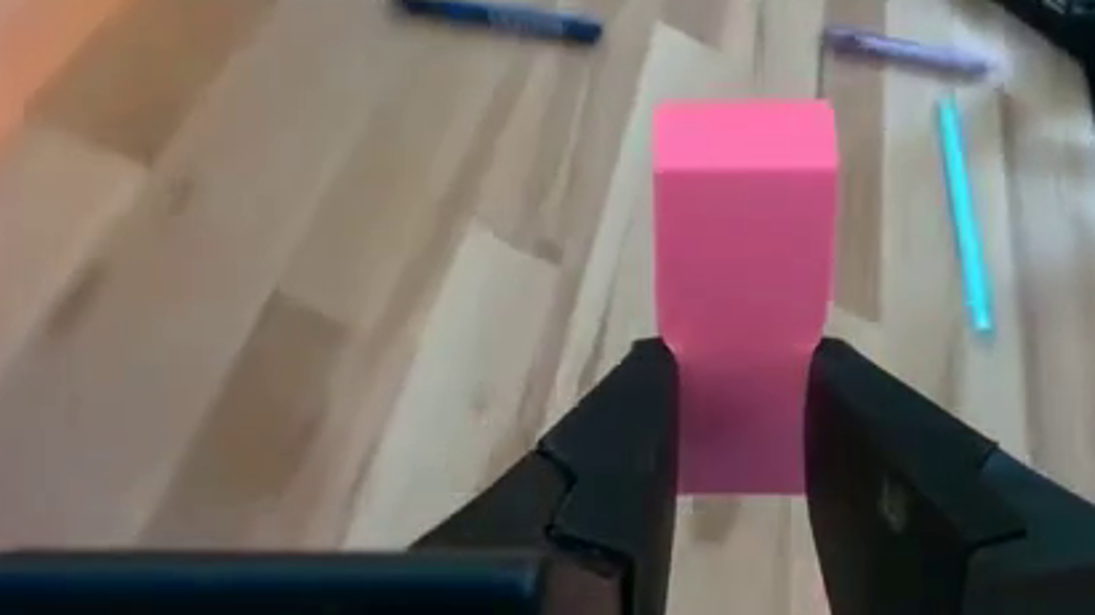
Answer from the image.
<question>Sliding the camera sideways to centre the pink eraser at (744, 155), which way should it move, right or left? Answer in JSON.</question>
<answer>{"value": "right"}</answer>
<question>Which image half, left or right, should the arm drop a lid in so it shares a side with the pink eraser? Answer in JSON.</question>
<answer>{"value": "right"}</answer>
